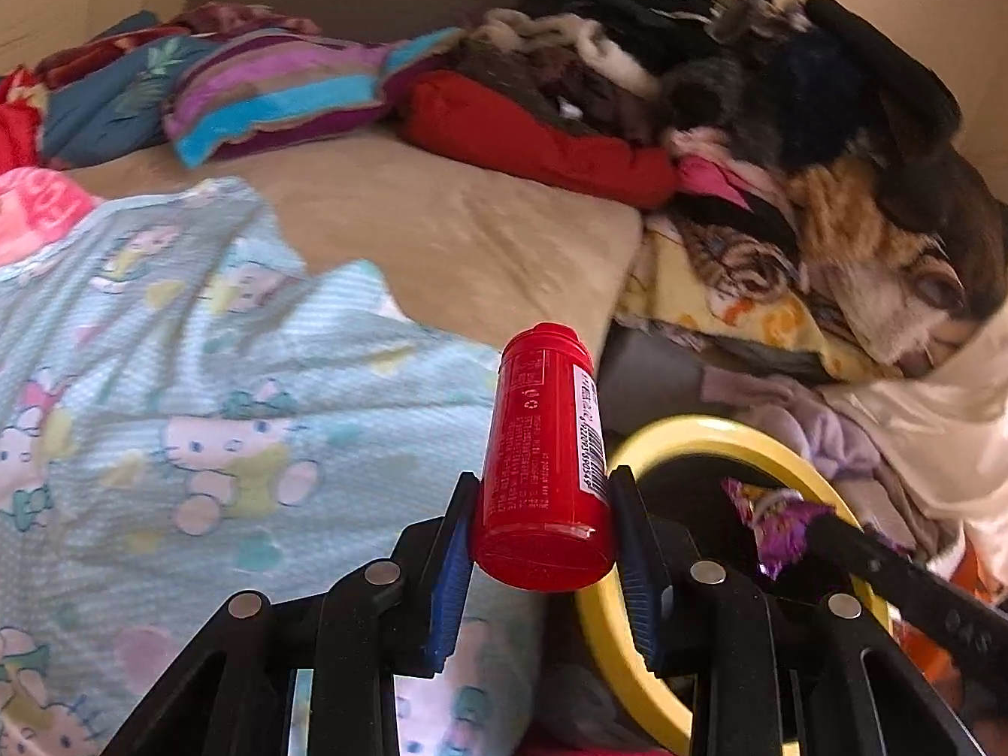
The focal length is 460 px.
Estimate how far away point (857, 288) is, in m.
0.710
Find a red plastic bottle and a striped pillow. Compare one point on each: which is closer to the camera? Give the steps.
Red plastic bottle: at (541, 527), depth: about 9.6 cm
Striped pillow: at (274, 90), depth: about 49.6 cm
Compare the depths: 9.6 < 49.6
Closer to the camera: red plastic bottle
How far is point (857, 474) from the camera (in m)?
0.583
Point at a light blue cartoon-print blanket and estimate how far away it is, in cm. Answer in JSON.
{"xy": [174, 422], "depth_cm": 21.9}
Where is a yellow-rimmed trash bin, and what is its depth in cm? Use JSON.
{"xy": [691, 436], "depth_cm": 33.7}
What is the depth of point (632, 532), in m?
0.094
